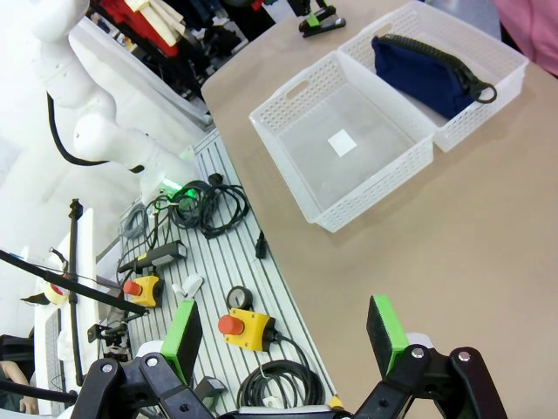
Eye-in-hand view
depth of the surface at <284, 375>
Use millimeters. Answer in a sentence. Answer: The surface at <284, 375> sits 547 mm from the camera.
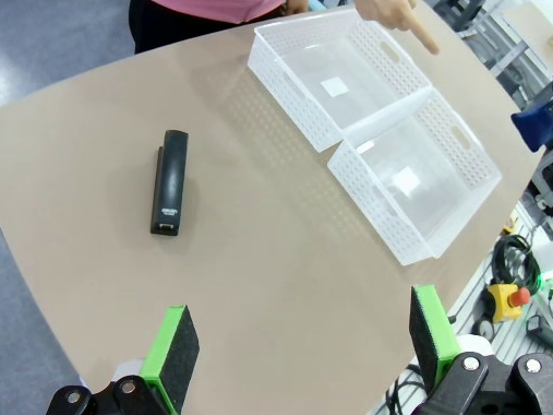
depth of the surface at <265, 165>
Use millimeters. Answer in a sentence. Answer: The surface at <265, 165> sits 551 mm from the camera.
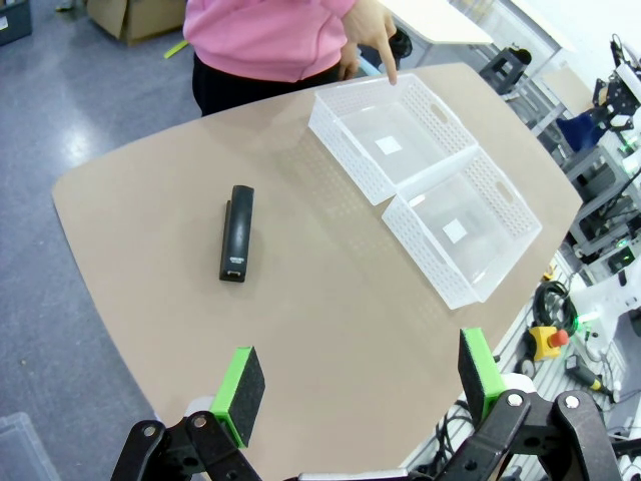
depth of the surface at <522, 172>
Use millimeters. Answer in a sentence. Answer: The surface at <522, 172> sits 844 mm from the camera.
